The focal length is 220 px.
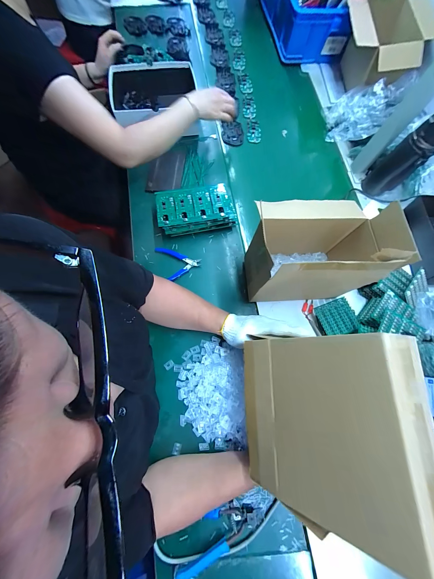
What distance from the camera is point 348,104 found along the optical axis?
68.6cm

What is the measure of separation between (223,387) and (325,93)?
1.081 m

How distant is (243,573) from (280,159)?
1.083 metres

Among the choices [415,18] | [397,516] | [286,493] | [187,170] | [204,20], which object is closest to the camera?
[397,516]

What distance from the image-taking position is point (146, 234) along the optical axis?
598mm

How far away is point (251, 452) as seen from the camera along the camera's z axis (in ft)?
1.199

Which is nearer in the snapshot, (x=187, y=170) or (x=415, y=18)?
(x=187, y=170)

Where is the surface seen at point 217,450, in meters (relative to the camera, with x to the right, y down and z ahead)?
(0.002, 0.337, 0.457)

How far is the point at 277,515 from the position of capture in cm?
44.0

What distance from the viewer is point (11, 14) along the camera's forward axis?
43.1 centimetres

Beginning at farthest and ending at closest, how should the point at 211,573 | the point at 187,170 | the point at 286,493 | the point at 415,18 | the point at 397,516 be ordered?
the point at 415,18
the point at 187,170
the point at 211,573
the point at 286,493
the point at 397,516

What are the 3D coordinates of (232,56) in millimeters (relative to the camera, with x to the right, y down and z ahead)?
(56, -863, 806)

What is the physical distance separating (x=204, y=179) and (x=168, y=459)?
70.1 cm

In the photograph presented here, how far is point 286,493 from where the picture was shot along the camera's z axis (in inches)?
11.91

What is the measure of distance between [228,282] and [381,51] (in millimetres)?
823

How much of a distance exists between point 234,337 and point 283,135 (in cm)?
71.3

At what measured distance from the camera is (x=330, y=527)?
0.258m

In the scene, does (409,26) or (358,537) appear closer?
(358,537)

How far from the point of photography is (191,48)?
793mm

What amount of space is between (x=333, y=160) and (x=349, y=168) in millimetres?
150

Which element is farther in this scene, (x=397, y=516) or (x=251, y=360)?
(x=251, y=360)

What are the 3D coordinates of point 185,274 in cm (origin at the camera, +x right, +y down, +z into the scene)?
(-8.2, -3.9, 56.8)

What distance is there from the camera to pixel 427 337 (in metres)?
0.467
